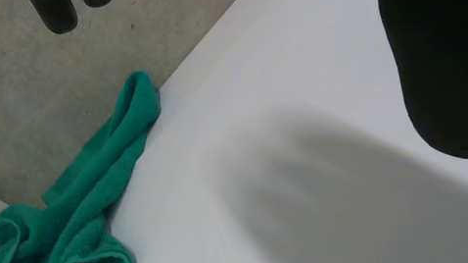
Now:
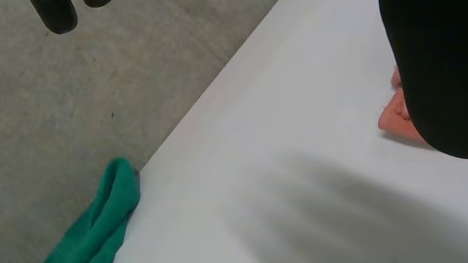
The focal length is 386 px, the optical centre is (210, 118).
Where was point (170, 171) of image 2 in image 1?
[193, 82]
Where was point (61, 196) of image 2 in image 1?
[78, 109]
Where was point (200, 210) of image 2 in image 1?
[228, 112]
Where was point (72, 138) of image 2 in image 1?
[90, 49]
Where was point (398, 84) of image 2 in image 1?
out of view
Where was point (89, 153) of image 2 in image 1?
[107, 66]
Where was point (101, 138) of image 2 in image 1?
[120, 51]
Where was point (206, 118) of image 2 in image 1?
[232, 29]
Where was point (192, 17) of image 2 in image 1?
out of view
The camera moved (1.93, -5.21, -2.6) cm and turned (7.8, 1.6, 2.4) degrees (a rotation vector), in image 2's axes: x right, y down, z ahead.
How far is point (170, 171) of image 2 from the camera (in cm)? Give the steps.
In image 1: (193, 82)
Lens distortion: small
Without the rotation = (193, 82) rotated by (-7.8, -1.6, -2.4) degrees = (182, 136)
Disparity in y = 136 - 171 = -35 px
Pixels from centre = 136 - 118 = 18 px
Depth = (focal length * move down - pixels from centre * move ahead) / disparity = (386 * (-5.21) - 18 * (-2.6)) / (-35) = (-2011.06 - (-46.8)) / (-35) = -1964.26 / (-35) = 56.1 cm
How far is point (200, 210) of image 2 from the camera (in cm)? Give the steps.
In image 1: (228, 112)
Lens distortion: small
Without the rotation = (228, 112) rotated by (-7.8, -1.6, -2.4) degrees = (218, 164)
Disparity in y = 164 - 210 = -46 px
Pixels from centre = 164 - 118 = 46 px
Depth = (focal length * move down - pixels from centre * move ahead) / disparity = (386 * (-5.21) - 46 * (-2.6)) / (-46) = (-2011.06 - (-119.6)) / (-46) = -1891.46 / (-46) = 41.1 cm
